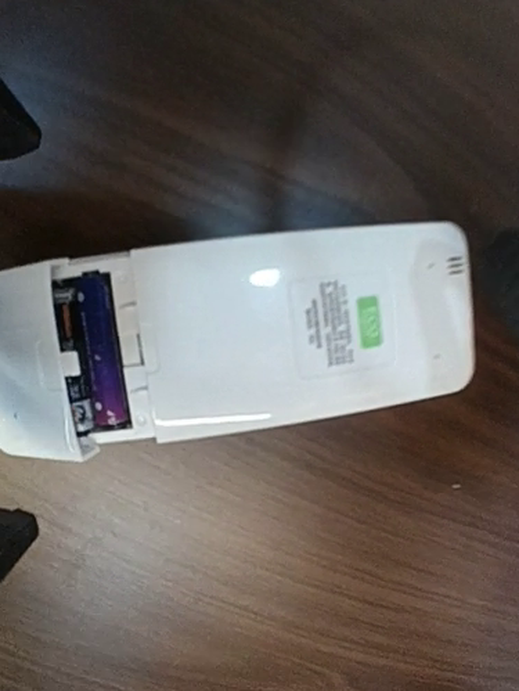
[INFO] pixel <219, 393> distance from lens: 12.7 centimeters
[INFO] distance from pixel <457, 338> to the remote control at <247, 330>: 6.6 centimeters
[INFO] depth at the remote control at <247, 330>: 12.6 centimeters
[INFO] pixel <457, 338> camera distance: 13.7 centimeters
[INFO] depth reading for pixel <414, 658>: 18.0 centimeters
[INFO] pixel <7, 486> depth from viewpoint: 13.7 centimeters
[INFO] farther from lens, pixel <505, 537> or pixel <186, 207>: pixel <505, 537>
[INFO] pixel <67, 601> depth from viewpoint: 14.6 centimeters
